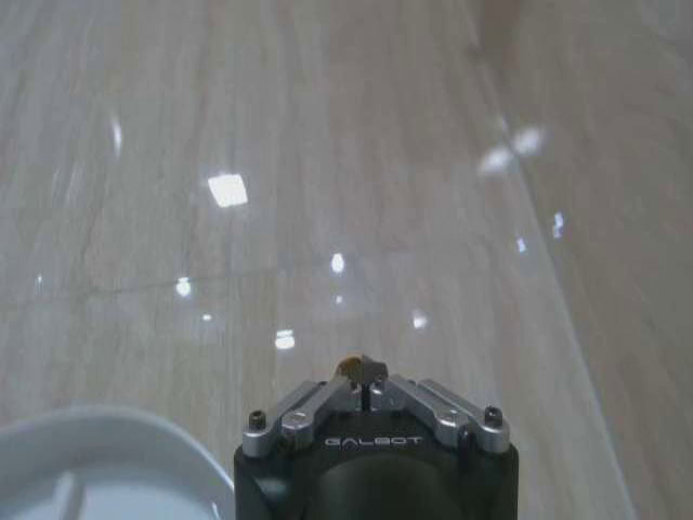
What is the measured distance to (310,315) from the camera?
19.31 inches

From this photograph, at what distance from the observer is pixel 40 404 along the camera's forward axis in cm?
45.2

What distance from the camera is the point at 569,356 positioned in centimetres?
48.6

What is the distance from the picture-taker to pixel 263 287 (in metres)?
0.503
